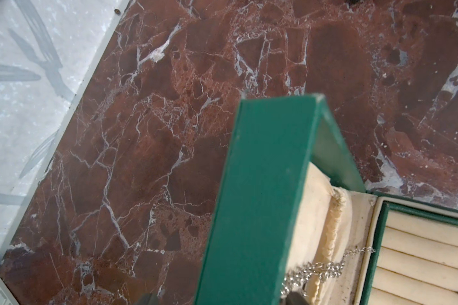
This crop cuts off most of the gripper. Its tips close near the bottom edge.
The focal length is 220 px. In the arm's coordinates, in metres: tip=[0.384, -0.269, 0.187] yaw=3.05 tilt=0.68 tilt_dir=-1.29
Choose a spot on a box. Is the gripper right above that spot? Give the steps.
Box: at (287, 135)
Spot straight below the gripper: (219, 303)
Offset right in the image ≈ 0.031 m
Offset up in the image ≈ 0.058 m
Image right, in the arm's axes = (cos(yaw), sin(yaw)) = (cos(3.05), sin(3.05)) = (-0.996, 0.091)
Image up, in the arm's axes = (-sin(yaw), cos(yaw)) = (-0.091, -0.996)
Move = offset right × image right + offset up × image up = 0.031 × (-0.996, 0.091) + 0.058 × (-0.091, -0.996) = (-0.036, -0.055) m
Target = tip + move = (0.384, -0.269) + (-0.036, -0.055) = (0.348, -0.324) m
Distance to move = √((-0.036)² + (-0.055)²) = 0.066 m
Lined up (within 0.02 m)? 0.066 ≥ 0.02, so no
